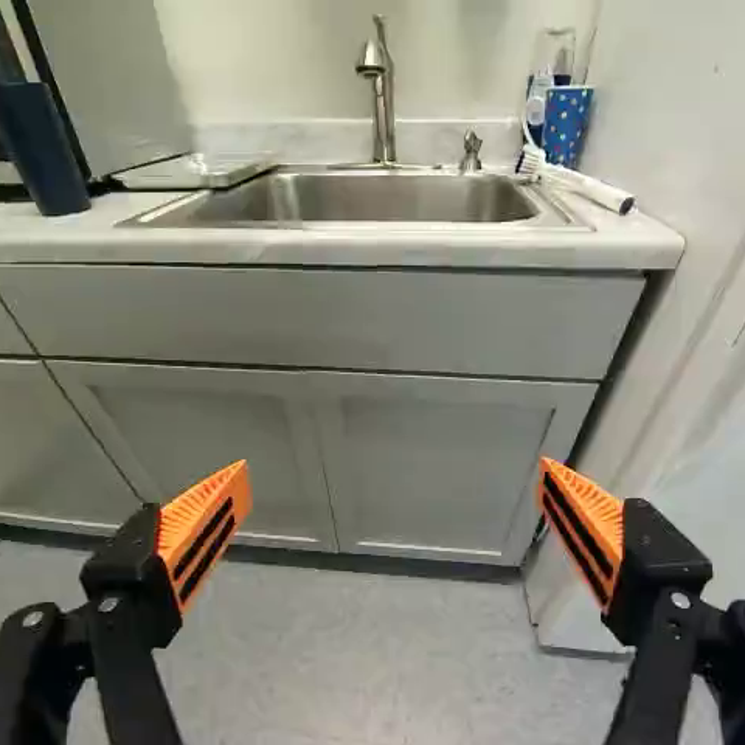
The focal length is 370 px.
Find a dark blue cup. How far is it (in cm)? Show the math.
Pixel: (33, 148)
Opposite edges: (9, 158), (65, 132)
Span in pixels = √((65 - 9)² + (158 - 132)²) = 62 px
Physical span ≈ 8.5 cm
Distance from the camera = focal length · physical span / span in pixels = 370 · 8.5 / 62 = 50.7 cm
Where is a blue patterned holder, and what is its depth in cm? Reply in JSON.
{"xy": [564, 124], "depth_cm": 72.0}
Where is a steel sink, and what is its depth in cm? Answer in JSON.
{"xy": [376, 199], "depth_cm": 84.0}
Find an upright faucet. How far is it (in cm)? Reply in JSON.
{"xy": [381, 92], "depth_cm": 73.2}
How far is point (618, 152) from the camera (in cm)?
59.9
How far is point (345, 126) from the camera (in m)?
0.88
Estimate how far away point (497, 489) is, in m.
0.70
